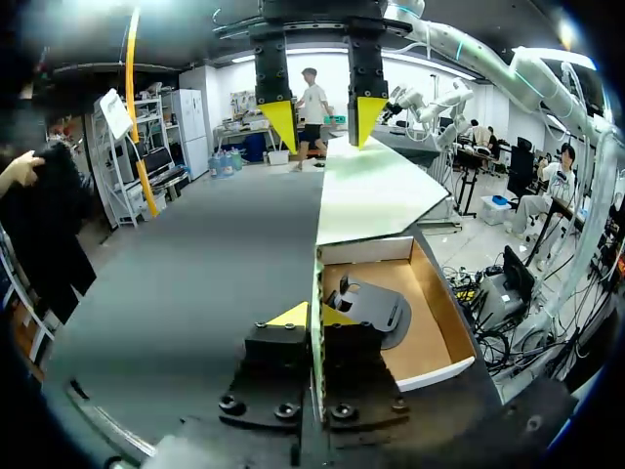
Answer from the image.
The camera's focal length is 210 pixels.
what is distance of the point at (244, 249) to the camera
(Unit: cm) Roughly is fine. 34 cm
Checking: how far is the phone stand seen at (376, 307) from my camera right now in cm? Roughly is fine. 20 cm
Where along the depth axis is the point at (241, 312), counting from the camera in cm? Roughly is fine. 23 cm
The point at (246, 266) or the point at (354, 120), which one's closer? the point at (354, 120)
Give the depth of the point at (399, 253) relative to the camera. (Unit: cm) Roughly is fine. 28 cm
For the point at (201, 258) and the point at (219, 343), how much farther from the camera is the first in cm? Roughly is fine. 13 cm
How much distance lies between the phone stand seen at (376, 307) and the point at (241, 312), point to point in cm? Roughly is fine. 16 cm
